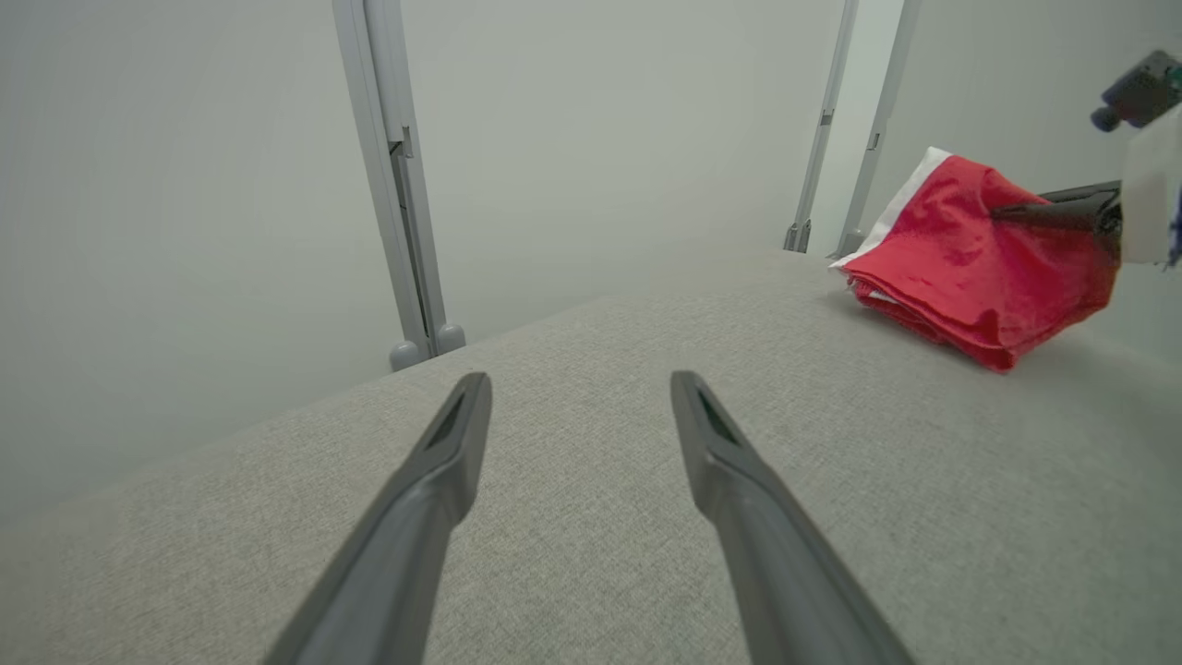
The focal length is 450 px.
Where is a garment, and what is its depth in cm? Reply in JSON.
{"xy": [986, 283], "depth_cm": 33.3}
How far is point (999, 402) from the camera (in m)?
0.29
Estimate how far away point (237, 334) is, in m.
0.47
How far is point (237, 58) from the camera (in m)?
0.39
